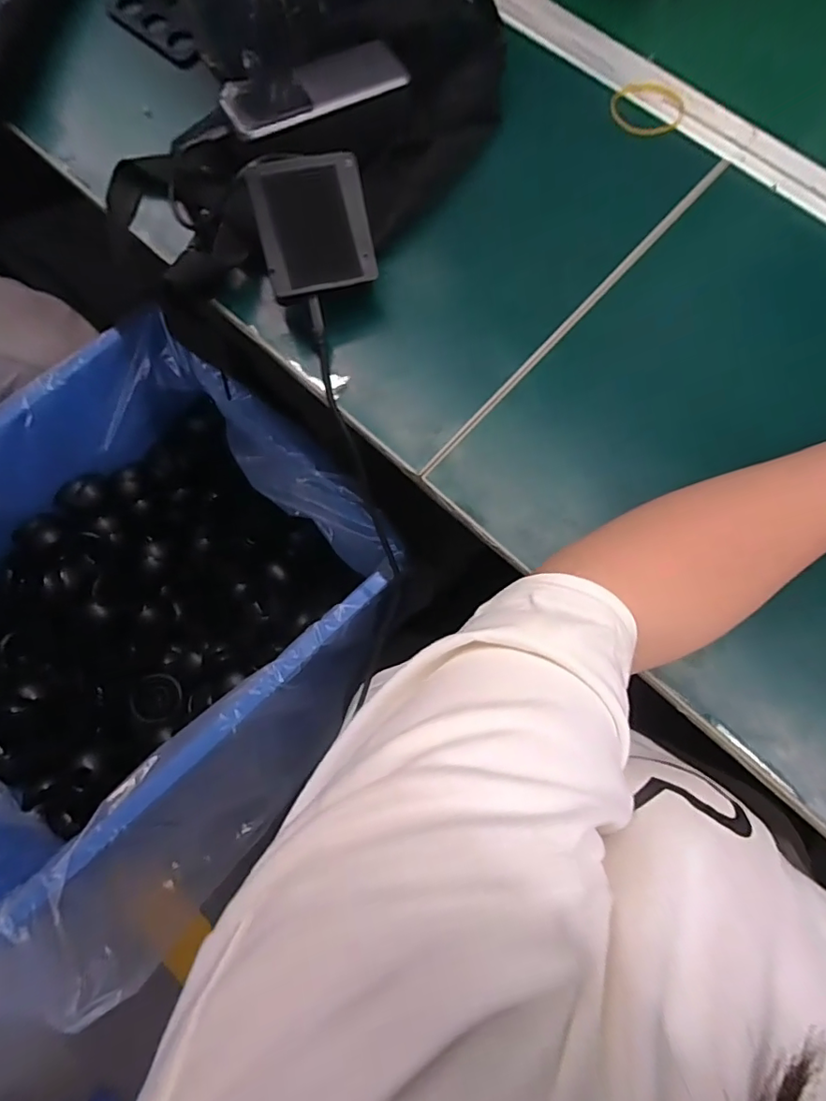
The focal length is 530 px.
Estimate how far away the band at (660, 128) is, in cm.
42.5
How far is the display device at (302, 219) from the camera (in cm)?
35.2
